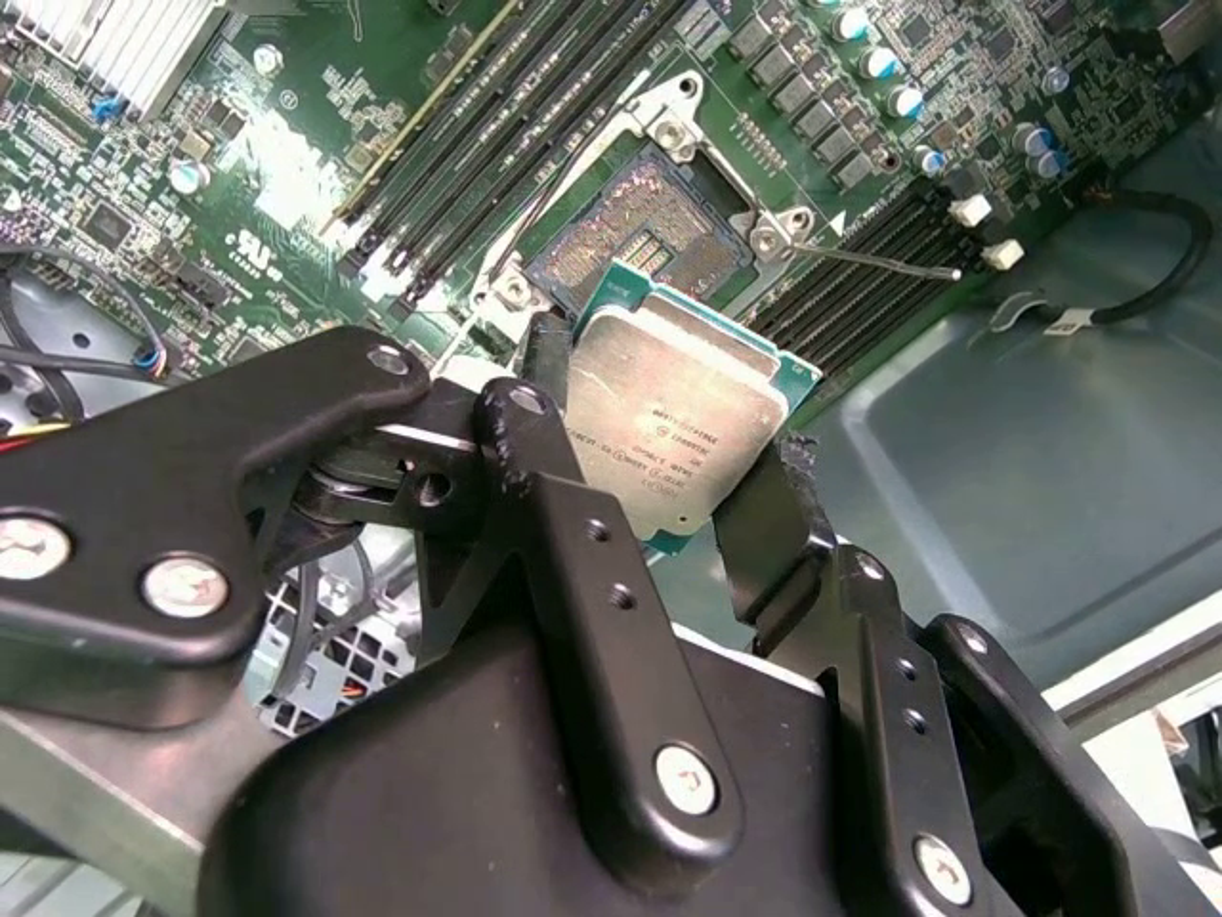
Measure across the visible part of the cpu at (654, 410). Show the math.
Actual size ~ 4.1 cm
Edge pixels: (569, 362), (749, 465)
Apparent size = sqrt((749 - 569)**2 + (465 - 362)**2) = 207 px
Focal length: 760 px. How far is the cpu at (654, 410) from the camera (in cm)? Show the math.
Distance from the camera = focal length * actual size / apparent size = 760 * 4.1 / 207 = 15.1 cm
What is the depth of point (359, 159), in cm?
23.4
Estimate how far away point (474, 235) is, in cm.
24.5
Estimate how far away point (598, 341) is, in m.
0.14
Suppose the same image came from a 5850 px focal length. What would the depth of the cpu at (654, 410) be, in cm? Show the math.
Distance from the camera = focal length * actual size / apparent size = 5850 * 4.1 / 207 = 115.9 cm
